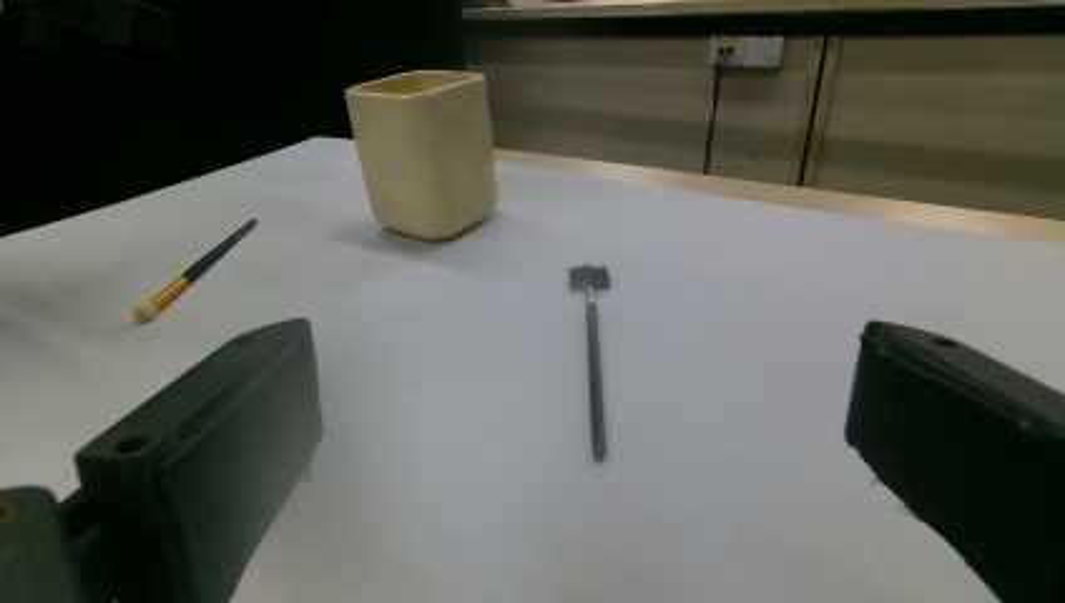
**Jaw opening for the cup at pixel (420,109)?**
About 0.097m across.

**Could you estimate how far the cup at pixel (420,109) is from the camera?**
0.360m.

